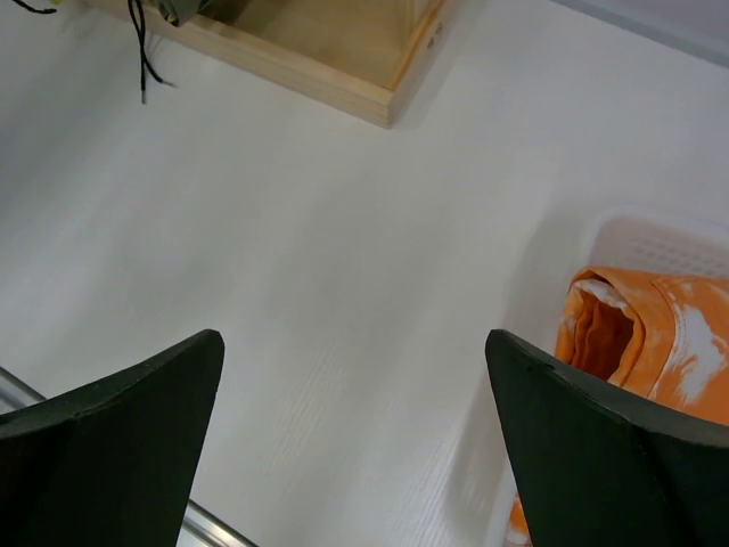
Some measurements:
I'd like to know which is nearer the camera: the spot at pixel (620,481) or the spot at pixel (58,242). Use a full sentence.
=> Looking at the spot at pixel (620,481) and the spot at pixel (58,242), the camera sits closer to the spot at pixel (620,481).
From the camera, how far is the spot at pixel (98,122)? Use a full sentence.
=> In this image, the depth of the spot at pixel (98,122) is roughly 54.6 centimeters.
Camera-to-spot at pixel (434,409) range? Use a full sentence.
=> From the lens, the spot at pixel (434,409) is about 44.0 centimeters away.
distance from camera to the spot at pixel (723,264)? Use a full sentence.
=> Seen from the camera, the spot at pixel (723,264) lies at a depth of 37.5 centimeters.
